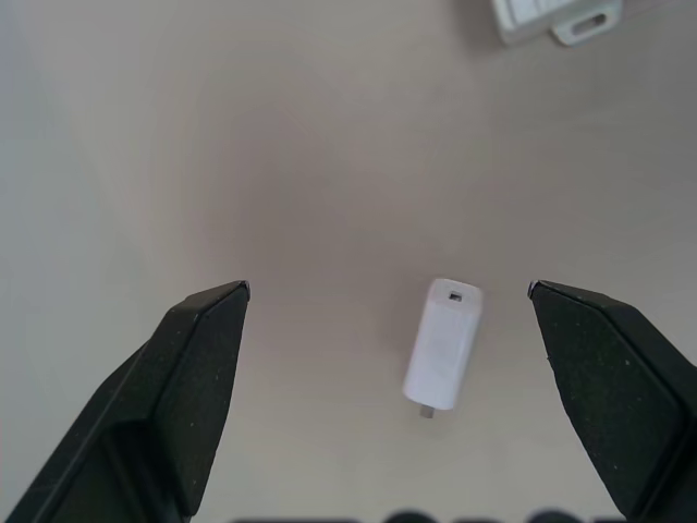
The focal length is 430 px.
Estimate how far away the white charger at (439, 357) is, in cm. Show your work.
Actual size ≈ 5.2 cm
Edge pixels: (427, 406), (459, 282)
Size in pixels = √((459 - 427)² + (406 - 282)²) = 128 px
Depth = focal length × actual size / size in pixels = 430 × 5.2 / 128 = 17.5 cm
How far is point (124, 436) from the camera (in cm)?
5.7
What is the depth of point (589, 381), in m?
0.078
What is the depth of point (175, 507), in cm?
6.6
